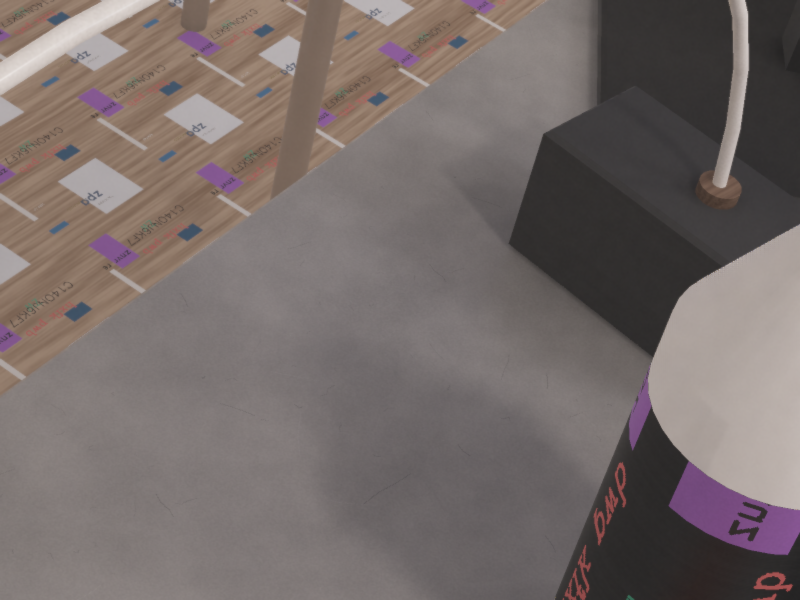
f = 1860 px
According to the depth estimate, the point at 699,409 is 46.7 centimeters from the camera.
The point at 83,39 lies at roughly 35.2 centimeters from the camera.
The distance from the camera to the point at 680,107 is 77.8 centimeters.
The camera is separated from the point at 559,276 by 69.3 centimeters.
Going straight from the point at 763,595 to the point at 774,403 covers 6.6 centimeters.
